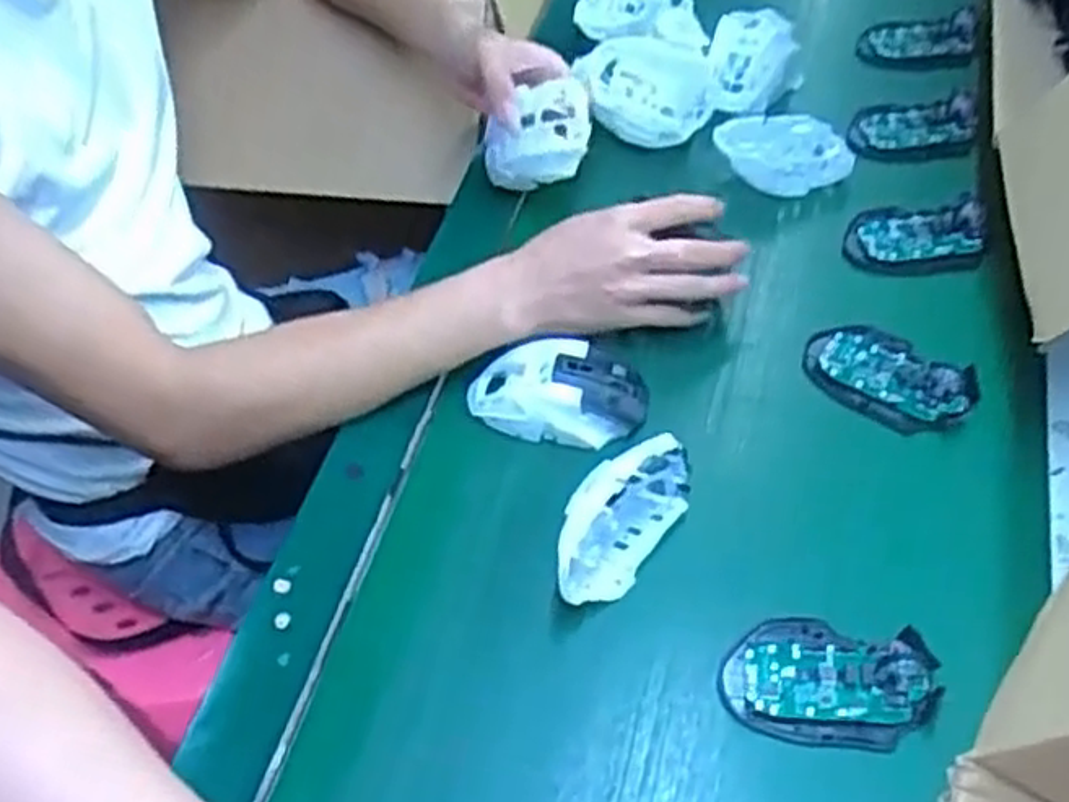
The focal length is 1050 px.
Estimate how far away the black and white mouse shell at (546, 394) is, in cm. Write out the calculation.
Edges: (470, 384), (648, 408)
Actual size ≈ 11.7 cm
Apparent size = sqrt((648 - 470)^2 + (408 - 384)^2) = 180 px
Depth = focal length * actual size / apparent size = 1050 * 11.7 / 180 = 68.2 cm
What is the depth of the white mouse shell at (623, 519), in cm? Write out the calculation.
Edges: (676, 438), (560, 598)
Actual size ≈ 11.5 cm
Apparent size = sqrt((676 - 560)^2 + (598 - 438)^2) = 198 px
Depth = focal length * actual size / apparent size = 1050 * 11.5 / 198 = 61.0 cm
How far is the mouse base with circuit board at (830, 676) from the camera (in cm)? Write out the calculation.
Edges: (718, 675), (943, 695)
Actual size ≈ 12.4 cm
Apparent size = sqrt((943 - 718)^2 + (695 - 675)^2) = 226 px
Depth = focal length * actual size / apparent size = 1050 * 12.4 / 226 = 57.6 cm
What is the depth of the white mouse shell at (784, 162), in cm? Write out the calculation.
Edges: (723, 155), (856, 155)
Actual size ≈ 10.6 cm
Apparent size = 856 - 723 = 133 px
Depth = focal length * actual size / apparent size = 1050 * 10.6 / 133 = 83.7 cm
